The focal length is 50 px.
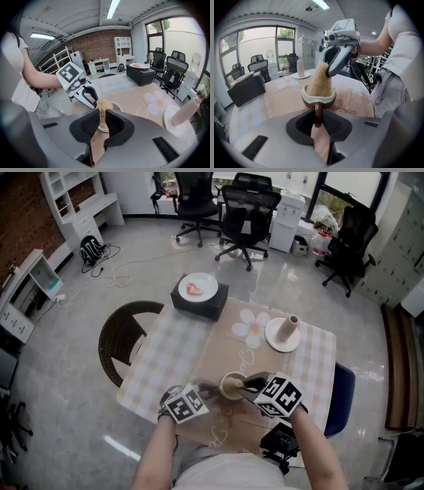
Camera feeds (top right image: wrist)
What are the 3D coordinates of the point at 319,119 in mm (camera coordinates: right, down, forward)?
(4, 78, 94)

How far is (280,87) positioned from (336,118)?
29.5cm

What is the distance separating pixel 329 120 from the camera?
6.9cm

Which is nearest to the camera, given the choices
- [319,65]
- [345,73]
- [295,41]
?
[319,65]

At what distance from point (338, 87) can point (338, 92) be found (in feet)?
0.19

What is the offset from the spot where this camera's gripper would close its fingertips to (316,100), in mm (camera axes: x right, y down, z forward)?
(-12, -14, 4)

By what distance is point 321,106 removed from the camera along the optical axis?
108 millimetres

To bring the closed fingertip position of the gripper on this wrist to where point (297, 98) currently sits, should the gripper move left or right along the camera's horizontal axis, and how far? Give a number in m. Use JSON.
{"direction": "left", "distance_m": 0.088}

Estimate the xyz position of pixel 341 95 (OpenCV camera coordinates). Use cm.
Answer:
(10.6, 5.4, 20.9)

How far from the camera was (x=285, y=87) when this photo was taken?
0.792 ft

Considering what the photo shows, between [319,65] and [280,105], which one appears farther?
[280,105]

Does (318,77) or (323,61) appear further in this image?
(323,61)

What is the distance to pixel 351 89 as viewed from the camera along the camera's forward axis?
254mm

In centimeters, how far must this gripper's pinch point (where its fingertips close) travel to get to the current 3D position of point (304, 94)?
5.5

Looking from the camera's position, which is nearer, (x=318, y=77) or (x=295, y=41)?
(x=318, y=77)

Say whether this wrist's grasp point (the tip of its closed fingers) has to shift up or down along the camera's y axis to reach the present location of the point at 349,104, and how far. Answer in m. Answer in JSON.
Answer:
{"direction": "down", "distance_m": 0.027}

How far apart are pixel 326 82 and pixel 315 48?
292.9 centimetres

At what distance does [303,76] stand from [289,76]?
0.369 feet

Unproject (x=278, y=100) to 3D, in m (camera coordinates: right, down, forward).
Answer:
(-0.160, 0.067, 0.163)

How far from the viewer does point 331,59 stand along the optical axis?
0.492 ft

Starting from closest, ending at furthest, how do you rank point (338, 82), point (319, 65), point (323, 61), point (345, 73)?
point (319, 65), point (323, 61), point (338, 82), point (345, 73)

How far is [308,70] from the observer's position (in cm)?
54.1

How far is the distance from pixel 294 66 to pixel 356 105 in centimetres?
238.5

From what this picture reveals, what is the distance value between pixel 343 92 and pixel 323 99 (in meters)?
0.16

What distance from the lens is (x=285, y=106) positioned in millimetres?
145

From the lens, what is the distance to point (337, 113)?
0.237 feet

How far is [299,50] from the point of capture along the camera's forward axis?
1902mm
